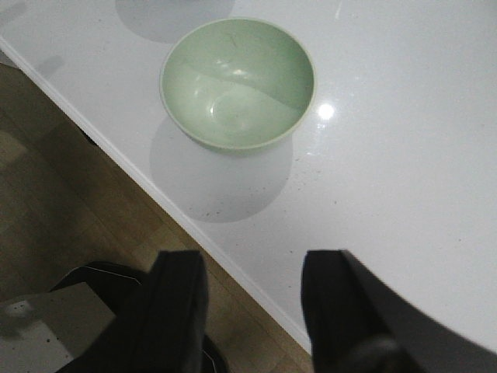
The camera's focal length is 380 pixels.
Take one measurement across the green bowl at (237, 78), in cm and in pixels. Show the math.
Actual size ≈ 13.0 cm
Edge pixels: (160, 83), (314, 83)
Apparent size = 314 − 160 = 154 px
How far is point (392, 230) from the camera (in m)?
0.345
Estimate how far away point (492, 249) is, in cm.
33.9
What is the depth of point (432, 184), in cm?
36.1
